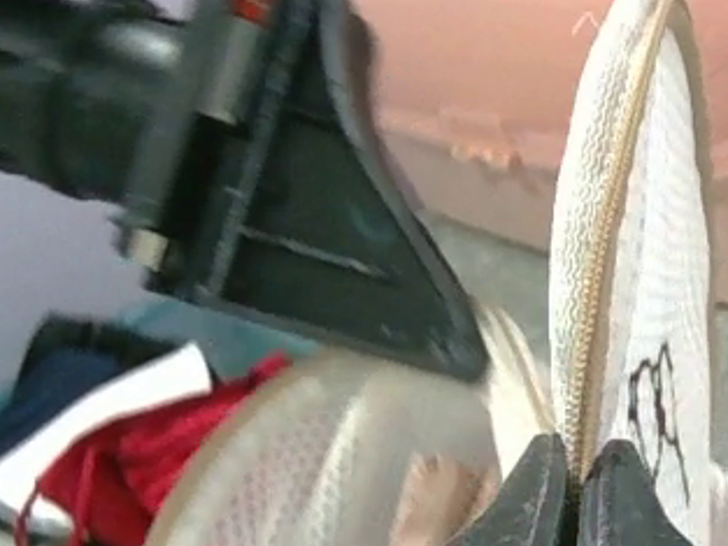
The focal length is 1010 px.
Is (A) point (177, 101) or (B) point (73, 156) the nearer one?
(A) point (177, 101)

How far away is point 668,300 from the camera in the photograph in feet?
0.52

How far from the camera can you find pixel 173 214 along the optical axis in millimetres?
293

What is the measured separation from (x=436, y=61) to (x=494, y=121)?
70 millimetres

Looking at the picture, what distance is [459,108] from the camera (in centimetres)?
69.4

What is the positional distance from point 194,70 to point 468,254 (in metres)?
0.52

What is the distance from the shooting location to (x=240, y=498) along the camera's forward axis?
0.30 meters

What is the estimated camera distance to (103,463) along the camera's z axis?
510 mm

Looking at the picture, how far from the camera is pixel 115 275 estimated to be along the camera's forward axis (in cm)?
82.1

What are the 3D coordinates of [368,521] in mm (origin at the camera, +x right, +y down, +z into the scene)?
(2, 74, 308)

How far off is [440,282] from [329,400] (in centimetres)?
4.7

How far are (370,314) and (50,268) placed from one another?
542 mm

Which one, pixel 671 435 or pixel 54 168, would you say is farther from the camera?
pixel 54 168

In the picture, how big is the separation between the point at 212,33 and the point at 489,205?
482 millimetres

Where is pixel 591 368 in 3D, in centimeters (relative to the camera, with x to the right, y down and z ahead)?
(3.0, 1.3, 13.2)

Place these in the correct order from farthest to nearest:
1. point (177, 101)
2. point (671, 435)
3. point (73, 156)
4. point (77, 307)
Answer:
point (77, 307)
point (73, 156)
point (177, 101)
point (671, 435)

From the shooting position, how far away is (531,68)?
59.9cm

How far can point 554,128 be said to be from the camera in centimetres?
60.6

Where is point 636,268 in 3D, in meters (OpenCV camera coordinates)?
(0.040, -0.001, 0.146)

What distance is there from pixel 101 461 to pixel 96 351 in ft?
0.70

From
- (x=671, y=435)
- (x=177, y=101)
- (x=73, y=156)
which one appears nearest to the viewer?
(x=671, y=435)

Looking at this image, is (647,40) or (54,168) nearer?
(647,40)

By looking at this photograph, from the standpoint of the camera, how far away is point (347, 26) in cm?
30.6
